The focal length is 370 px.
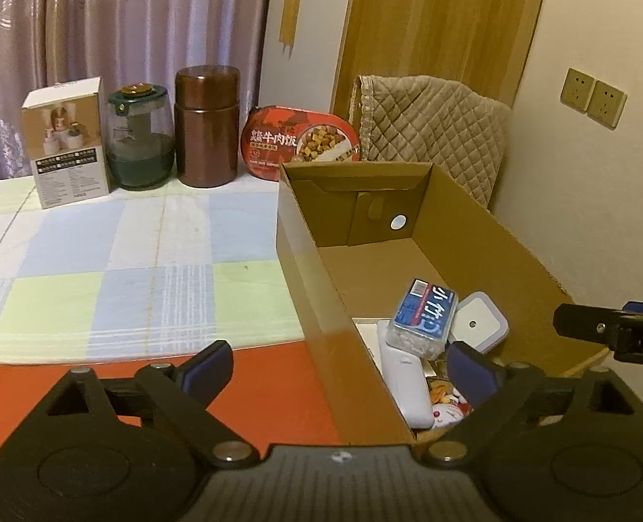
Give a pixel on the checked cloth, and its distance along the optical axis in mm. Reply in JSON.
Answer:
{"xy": [104, 257], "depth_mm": 438}

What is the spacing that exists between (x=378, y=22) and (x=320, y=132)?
0.873 ft

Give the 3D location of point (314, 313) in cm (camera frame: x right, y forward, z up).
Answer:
(-0.7, 33.1, -4.7)

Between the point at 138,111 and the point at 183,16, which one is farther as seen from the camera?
the point at 183,16

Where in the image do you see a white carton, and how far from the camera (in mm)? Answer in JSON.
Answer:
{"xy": [66, 145], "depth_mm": 456}

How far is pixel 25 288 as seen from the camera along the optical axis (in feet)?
1.21

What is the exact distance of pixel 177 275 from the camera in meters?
0.44

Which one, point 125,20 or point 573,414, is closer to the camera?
point 573,414

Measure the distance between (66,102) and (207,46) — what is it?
3.147ft

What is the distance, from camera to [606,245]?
2.074 ft

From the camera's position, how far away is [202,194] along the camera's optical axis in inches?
22.87

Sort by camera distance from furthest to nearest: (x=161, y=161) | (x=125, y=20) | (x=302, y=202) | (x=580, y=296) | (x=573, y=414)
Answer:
(x=125, y=20)
(x=580, y=296)
(x=161, y=161)
(x=302, y=202)
(x=573, y=414)

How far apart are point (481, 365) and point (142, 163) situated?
58.9 centimetres

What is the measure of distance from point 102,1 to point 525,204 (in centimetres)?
157.5

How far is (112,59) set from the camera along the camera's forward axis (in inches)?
43.13

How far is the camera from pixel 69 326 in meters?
0.35

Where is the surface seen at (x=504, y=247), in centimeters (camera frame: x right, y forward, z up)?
(19.9, 36.9, 1.5)

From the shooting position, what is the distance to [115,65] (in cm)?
111.5

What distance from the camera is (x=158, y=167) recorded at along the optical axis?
56.7 centimetres
